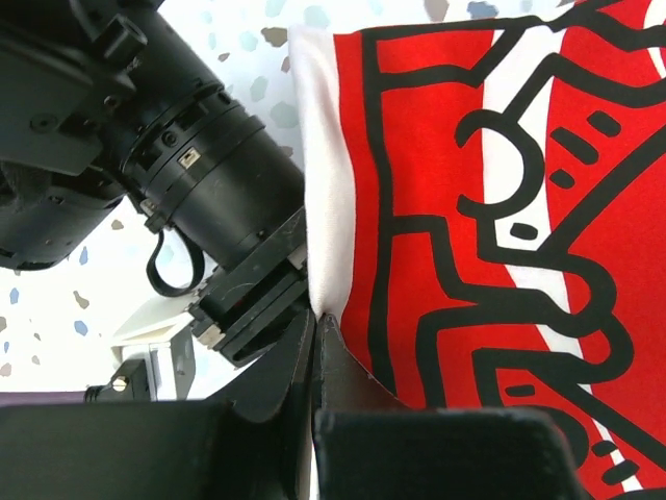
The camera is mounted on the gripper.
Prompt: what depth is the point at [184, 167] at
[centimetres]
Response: Approximately 15.0 centimetres.

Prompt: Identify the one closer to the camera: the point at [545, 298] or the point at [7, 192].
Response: The point at [7, 192].

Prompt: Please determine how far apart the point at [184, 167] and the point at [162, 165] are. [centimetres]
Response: Approximately 0.8 centimetres.

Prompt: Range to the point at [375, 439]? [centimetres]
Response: Approximately 3.2 centimetres.

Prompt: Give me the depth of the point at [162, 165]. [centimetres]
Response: Approximately 15.0 centimetres.

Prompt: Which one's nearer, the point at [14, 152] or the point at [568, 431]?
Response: The point at [14, 152].

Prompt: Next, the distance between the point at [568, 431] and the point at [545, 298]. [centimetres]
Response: Approximately 6.8 centimetres.

